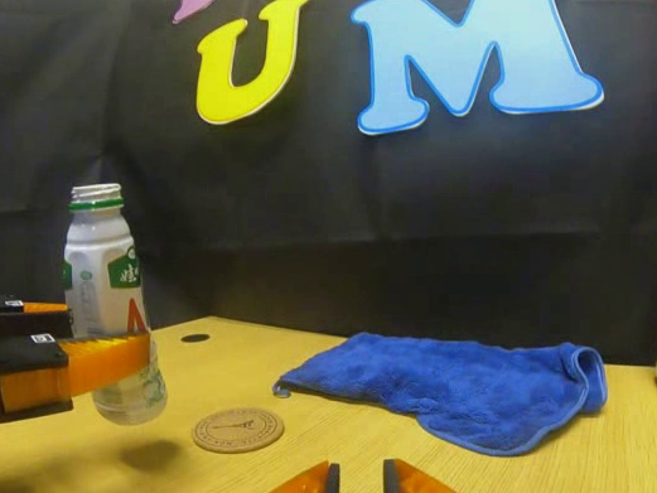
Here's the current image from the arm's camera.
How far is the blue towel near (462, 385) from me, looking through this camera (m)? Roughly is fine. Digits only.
0.37
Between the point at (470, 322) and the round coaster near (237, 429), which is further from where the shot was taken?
point at (470, 322)
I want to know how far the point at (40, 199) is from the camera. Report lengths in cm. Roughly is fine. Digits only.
89
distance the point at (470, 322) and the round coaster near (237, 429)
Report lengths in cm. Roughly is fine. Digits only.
36
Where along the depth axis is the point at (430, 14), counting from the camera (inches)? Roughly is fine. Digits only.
21
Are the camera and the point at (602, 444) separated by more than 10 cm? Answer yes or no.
yes
